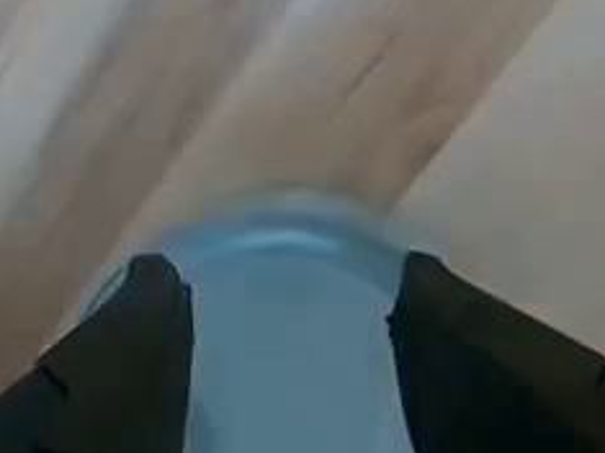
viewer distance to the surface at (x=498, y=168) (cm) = 17
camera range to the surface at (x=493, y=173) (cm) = 18
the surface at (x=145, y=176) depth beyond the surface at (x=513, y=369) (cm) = 11
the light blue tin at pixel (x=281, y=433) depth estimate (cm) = 19
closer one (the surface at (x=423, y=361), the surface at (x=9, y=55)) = surface at (x=423, y=361)
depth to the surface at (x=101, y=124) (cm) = 18
